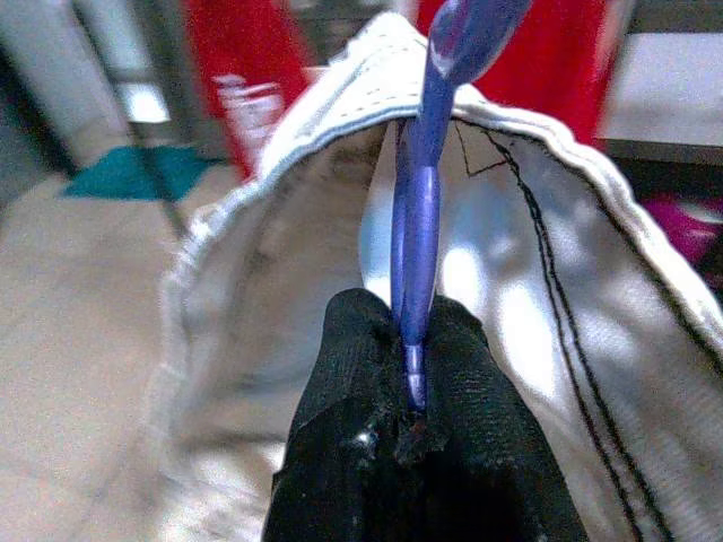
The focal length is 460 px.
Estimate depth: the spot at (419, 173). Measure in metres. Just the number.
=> 0.074
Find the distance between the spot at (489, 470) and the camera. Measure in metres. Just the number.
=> 0.056
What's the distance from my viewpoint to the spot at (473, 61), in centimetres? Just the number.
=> 6.1
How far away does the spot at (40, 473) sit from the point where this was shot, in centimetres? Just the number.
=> 89.2
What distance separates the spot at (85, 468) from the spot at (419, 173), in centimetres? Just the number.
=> 106.3
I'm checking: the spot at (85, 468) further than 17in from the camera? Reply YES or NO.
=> YES.
